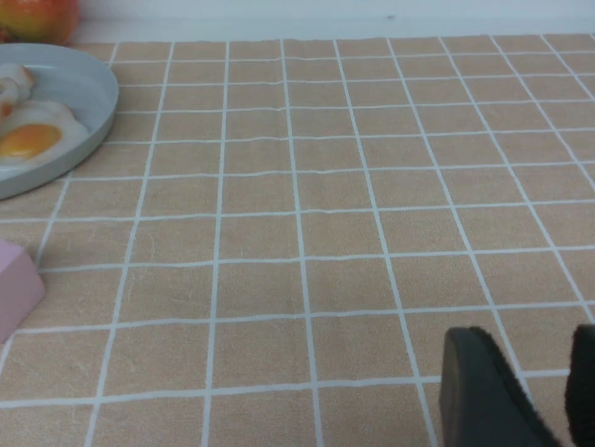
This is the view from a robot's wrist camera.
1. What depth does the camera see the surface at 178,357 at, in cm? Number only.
26.2
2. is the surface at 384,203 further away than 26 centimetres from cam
Yes.
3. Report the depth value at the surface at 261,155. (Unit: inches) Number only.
14.9
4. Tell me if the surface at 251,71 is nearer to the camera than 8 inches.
No.
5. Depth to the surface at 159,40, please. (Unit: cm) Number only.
50.9
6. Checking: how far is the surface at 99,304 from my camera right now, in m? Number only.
0.285
